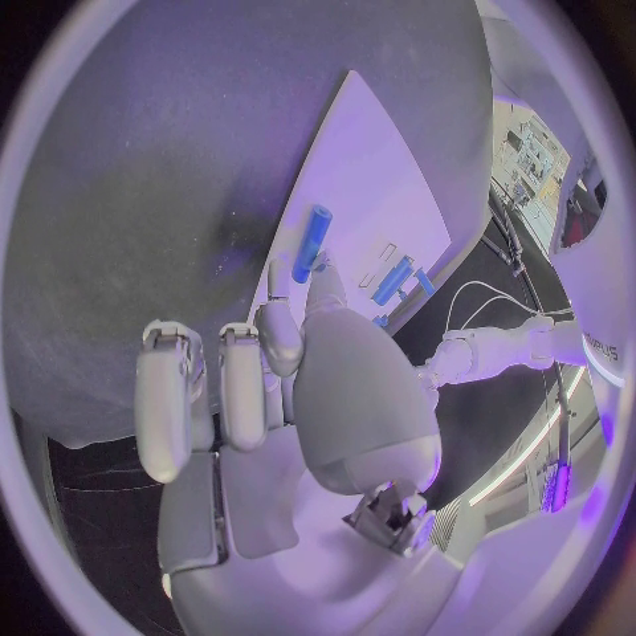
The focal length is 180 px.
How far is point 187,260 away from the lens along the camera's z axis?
3.73 inches

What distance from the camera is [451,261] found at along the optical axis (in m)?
0.448

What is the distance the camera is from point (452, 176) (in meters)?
0.156

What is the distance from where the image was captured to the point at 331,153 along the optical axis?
0.294ft

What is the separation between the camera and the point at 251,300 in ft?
0.510

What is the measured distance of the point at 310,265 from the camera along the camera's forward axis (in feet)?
0.421

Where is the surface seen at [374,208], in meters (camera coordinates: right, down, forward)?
(0.055, -0.076, 0.140)

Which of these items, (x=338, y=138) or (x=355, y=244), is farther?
(x=355, y=244)

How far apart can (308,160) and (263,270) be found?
0.248 feet

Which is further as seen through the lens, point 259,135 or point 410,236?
point 410,236

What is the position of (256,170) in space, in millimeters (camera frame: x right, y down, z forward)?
(-30, -64, 81)

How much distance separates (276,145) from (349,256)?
4.42 inches

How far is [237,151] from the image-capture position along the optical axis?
69 millimetres

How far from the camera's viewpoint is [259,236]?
115 mm

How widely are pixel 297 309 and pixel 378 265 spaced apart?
10.0 centimetres

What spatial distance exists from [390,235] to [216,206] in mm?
171

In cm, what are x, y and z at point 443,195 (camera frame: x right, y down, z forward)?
(17.1, -12.7, 17.4)

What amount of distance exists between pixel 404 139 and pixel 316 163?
79 millimetres

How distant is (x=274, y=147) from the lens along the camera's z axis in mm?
77

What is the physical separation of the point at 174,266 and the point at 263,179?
0.231ft

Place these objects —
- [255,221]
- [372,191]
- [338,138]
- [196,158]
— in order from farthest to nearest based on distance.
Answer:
[372,191] → [255,221] → [338,138] → [196,158]

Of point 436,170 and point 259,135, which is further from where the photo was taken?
point 436,170

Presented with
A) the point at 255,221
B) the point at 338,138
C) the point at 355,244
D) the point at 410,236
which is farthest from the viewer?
the point at 410,236
